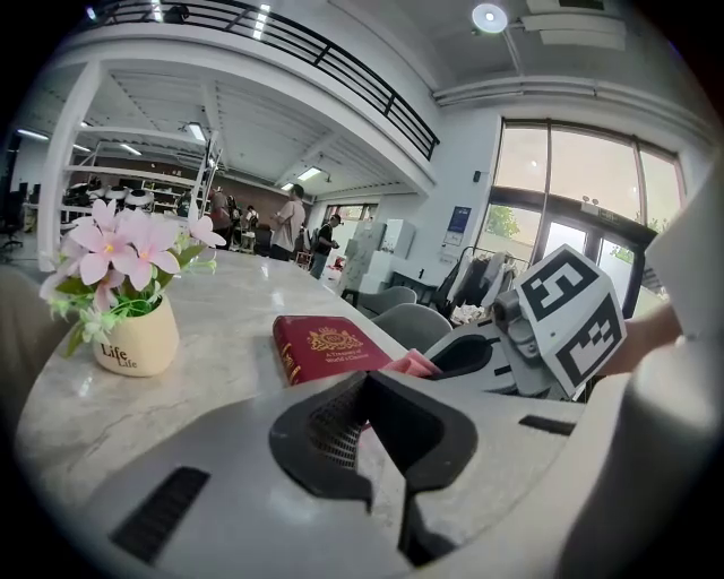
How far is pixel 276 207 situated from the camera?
5.009 meters

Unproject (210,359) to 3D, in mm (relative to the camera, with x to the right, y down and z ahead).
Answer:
(-216, 103, 186)

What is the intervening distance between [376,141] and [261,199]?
15.347 feet

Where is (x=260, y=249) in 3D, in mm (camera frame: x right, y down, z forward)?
(-2641, -989, 4008)

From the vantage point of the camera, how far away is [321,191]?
16.559 feet

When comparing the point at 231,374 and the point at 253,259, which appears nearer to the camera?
the point at 231,374

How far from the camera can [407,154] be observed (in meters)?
2.297

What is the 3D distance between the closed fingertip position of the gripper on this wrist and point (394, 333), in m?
0.605

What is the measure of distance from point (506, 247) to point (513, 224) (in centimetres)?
41.7

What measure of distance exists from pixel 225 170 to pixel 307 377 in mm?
6778

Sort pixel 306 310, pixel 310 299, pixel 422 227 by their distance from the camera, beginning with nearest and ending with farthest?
pixel 306 310, pixel 310 299, pixel 422 227

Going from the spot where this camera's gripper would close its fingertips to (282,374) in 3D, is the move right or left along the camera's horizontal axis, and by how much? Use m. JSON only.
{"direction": "left", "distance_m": 0.126}

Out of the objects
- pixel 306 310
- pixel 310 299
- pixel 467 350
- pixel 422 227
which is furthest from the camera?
pixel 422 227

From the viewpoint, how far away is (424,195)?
294.8 centimetres

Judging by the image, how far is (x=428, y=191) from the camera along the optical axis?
286.5cm

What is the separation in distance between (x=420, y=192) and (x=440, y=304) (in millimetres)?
2127

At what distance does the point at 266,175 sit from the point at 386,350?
6.302 metres

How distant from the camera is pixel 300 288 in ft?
1.983

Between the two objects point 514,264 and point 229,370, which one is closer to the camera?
point 229,370

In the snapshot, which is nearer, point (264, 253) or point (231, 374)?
point (231, 374)

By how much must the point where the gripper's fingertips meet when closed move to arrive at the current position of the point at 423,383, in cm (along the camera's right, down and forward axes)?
(2.5, -0.1, -2.8)

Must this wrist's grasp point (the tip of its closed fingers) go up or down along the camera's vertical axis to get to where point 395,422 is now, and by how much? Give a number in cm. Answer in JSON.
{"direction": "down", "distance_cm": 1.8}

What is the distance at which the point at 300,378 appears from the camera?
18.5 centimetres

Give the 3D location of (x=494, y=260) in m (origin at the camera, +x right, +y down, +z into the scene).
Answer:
(1.788, -0.363, 1.971)

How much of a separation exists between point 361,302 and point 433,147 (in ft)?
12.201

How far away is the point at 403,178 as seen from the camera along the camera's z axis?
2605 mm

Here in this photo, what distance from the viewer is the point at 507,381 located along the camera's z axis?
0.095 metres
